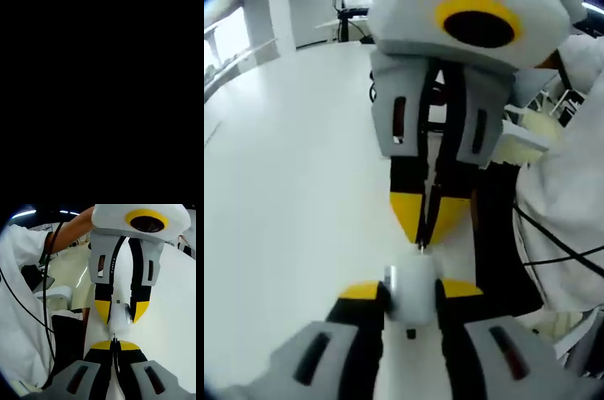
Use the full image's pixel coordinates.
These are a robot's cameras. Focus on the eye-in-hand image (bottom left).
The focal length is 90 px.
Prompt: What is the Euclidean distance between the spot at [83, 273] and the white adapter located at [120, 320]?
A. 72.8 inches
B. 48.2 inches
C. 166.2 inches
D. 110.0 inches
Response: A

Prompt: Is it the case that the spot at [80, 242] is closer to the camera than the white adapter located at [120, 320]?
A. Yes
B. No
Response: B

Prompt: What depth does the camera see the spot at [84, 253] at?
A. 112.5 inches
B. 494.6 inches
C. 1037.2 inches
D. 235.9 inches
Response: A

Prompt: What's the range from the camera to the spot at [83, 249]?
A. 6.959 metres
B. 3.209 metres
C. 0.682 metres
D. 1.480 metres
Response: B

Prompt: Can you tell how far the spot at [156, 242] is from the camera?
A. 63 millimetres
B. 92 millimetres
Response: A

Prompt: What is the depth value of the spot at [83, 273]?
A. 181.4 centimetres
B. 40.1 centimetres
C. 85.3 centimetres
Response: A

